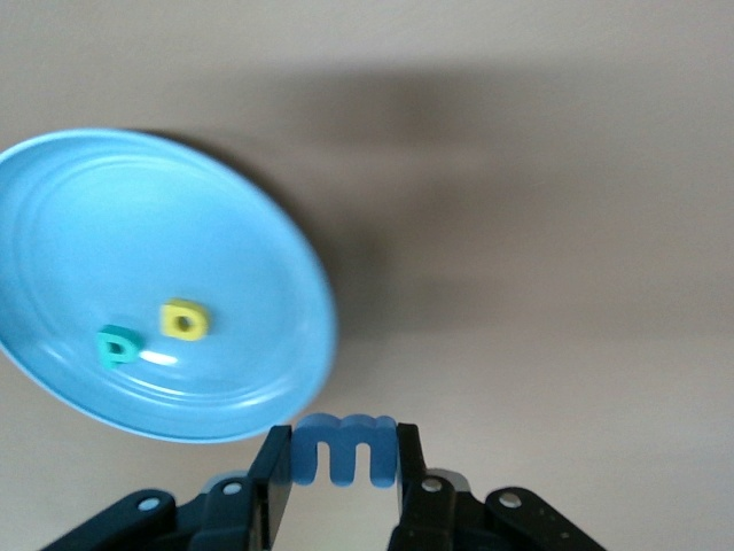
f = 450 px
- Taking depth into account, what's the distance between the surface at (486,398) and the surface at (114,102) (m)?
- Around 0.266 m.
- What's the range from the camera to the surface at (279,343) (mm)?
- Around 262 mm.
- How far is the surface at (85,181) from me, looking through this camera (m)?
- Around 0.222 m.
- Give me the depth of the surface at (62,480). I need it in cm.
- Around 36.0 cm.
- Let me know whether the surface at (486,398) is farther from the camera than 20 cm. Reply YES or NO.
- YES.
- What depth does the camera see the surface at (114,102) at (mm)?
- Around 208 mm.
